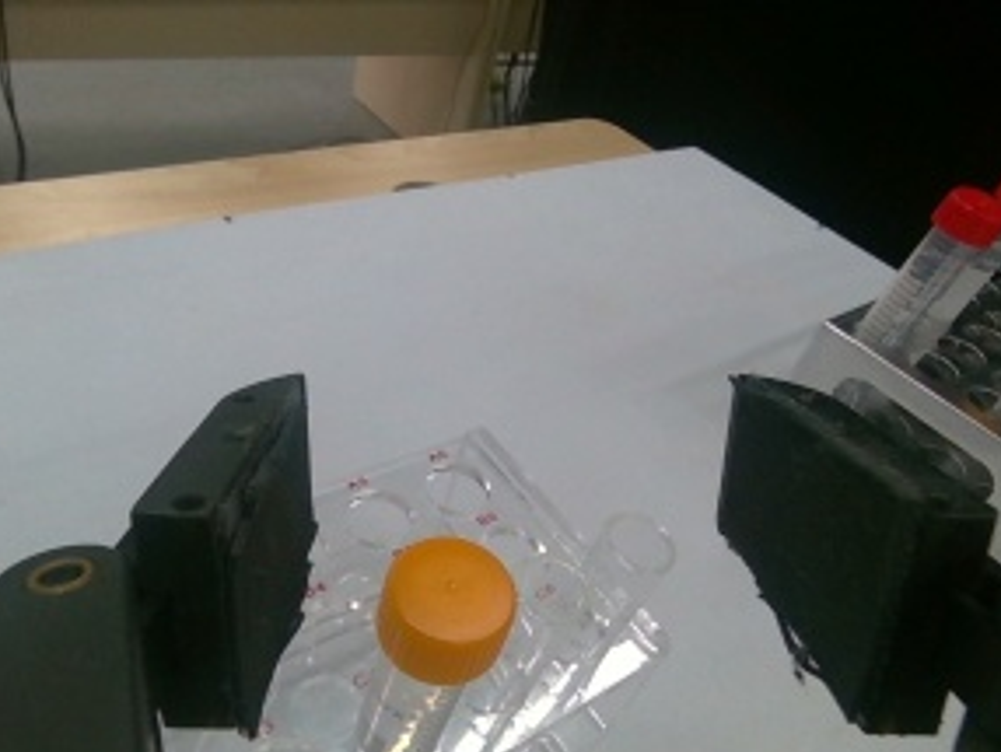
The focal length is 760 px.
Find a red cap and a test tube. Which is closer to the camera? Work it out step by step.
Red cap: pixel (974, 218), depth ≈ 25.2 cm
Test tube: pixel (897, 330), depth ≈ 29.0 cm
Comparison: 25.2 < 29.0
Closer to the camera: red cap
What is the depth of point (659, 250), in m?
0.47
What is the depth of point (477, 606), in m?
0.12
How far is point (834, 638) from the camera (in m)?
0.08
